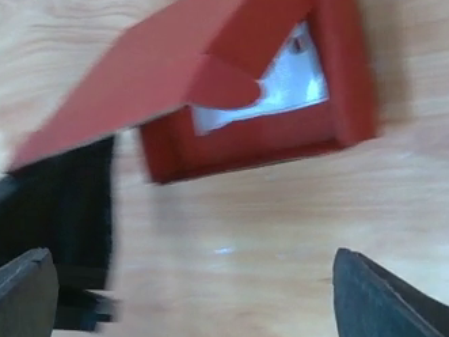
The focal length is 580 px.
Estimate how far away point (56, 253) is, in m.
0.267
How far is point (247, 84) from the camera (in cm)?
17.8
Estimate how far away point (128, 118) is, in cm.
19.2
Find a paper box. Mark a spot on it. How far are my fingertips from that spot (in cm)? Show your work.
Where the fingertips would meet: at (170, 264), depth ≈ 14.9 cm
Paper box: at (172, 82), depth ≈ 17.8 cm
Forward = object depth - fingertip depth = 17.8 - 14.9 = 2.9 cm
Right of the fingertips ≈ 0.0 cm
Down from the fingertips ≈ -5.2 cm
Straight-line distance = √(forward² + right² + down²) = √(2.9² + 0.0² + (-5.2)²) = 6.0 cm
